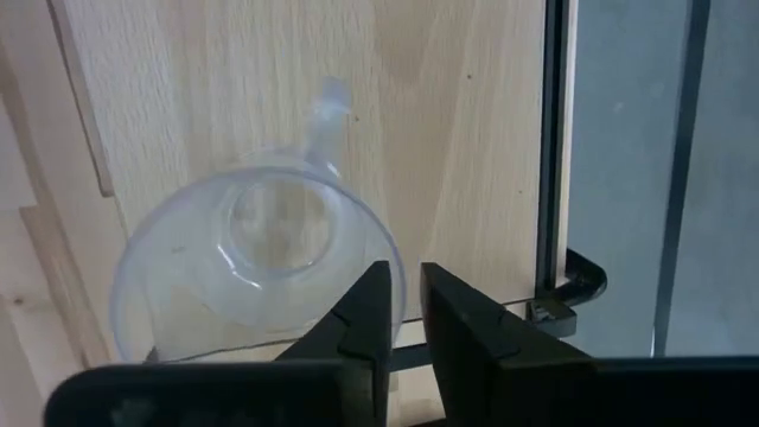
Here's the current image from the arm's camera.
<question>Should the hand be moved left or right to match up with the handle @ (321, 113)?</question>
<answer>Left</answer>
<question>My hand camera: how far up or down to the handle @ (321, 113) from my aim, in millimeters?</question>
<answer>37 mm up</answer>
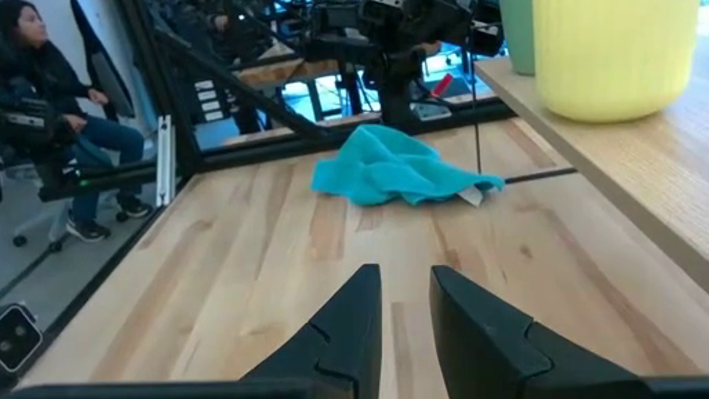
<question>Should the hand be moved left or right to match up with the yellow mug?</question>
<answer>Right</answer>
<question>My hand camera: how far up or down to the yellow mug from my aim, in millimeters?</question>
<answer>58 mm up</answer>
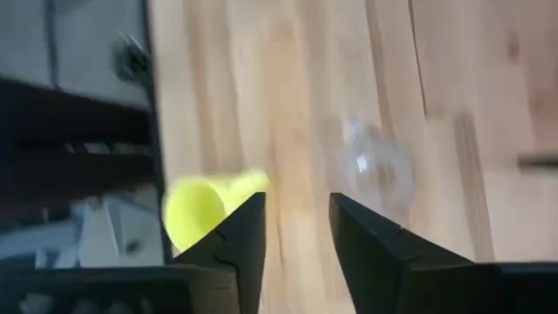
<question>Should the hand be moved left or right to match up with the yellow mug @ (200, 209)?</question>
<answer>Left</answer>
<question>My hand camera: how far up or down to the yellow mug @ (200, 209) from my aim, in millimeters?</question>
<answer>135 mm down</answer>
